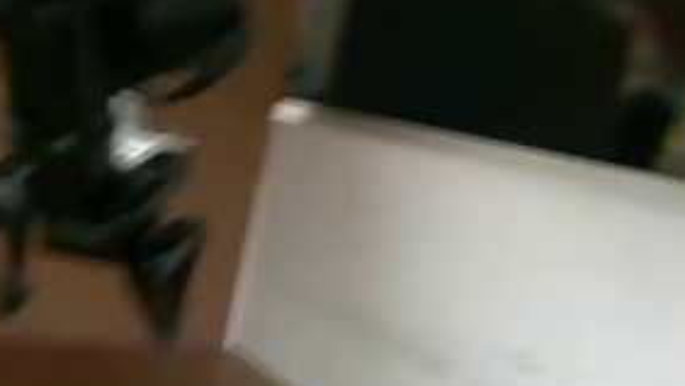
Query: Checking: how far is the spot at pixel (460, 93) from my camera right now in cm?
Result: 200
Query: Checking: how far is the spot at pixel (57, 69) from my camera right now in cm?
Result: 39
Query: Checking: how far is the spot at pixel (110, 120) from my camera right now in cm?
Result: 42
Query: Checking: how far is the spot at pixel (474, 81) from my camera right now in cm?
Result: 203
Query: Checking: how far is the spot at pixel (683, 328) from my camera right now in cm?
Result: 69
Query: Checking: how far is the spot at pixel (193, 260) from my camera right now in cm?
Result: 45
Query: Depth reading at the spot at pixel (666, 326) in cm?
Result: 70
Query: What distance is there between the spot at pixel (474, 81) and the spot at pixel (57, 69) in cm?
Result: 173
